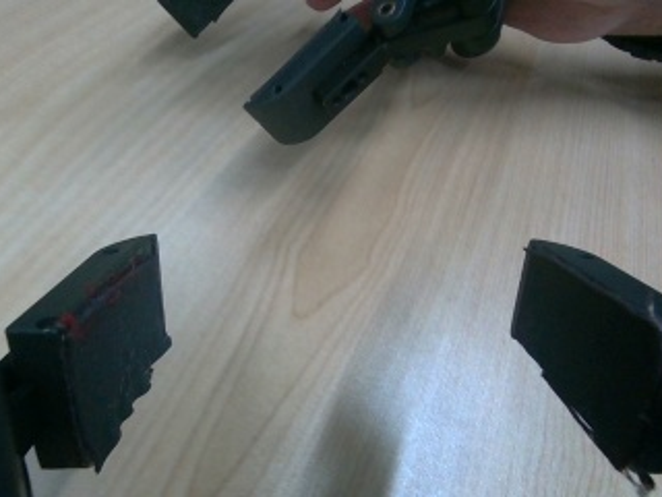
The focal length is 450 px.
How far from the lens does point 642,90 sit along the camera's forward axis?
10.74 inches

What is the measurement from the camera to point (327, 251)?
156mm

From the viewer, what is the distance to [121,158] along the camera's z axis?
0.526 feet

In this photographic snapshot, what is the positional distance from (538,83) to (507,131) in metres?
0.06

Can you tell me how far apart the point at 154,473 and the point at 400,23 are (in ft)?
0.45

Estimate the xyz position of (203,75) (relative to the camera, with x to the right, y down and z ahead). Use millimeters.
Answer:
(-58, -78, 198)

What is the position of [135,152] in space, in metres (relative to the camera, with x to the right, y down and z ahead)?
(-0.074, -0.036, 0.163)

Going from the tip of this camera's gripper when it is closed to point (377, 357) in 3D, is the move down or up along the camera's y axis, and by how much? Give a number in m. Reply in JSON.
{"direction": "down", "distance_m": 0.026}

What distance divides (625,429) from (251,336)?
3.59 inches

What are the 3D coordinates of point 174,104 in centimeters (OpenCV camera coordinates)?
(-6.6, -6.0, 18.3)

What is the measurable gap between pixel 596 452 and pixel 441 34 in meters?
0.13

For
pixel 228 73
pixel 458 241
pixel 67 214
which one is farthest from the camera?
pixel 228 73

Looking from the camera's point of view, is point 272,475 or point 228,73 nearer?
point 272,475

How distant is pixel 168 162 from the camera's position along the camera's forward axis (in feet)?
0.54

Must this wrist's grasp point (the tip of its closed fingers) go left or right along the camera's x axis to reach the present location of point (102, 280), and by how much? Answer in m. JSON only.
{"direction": "left", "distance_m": 0.040}

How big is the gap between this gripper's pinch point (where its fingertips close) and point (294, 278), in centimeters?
3.7

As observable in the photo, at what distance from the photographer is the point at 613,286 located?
0.253 ft

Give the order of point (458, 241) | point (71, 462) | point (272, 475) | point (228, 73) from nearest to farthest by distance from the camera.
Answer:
1. point (71, 462)
2. point (272, 475)
3. point (458, 241)
4. point (228, 73)

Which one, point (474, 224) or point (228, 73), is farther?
point (228, 73)

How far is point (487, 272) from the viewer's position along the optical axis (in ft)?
0.55

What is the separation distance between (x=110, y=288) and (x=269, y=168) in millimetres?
109

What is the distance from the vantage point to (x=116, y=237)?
141 mm

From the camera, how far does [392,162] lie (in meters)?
0.19

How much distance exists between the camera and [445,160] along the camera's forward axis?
0.20 m

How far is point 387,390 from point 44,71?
185mm

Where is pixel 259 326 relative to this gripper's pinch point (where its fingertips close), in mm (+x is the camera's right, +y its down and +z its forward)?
(-23, 17, 21)

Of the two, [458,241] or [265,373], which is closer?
[265,373]
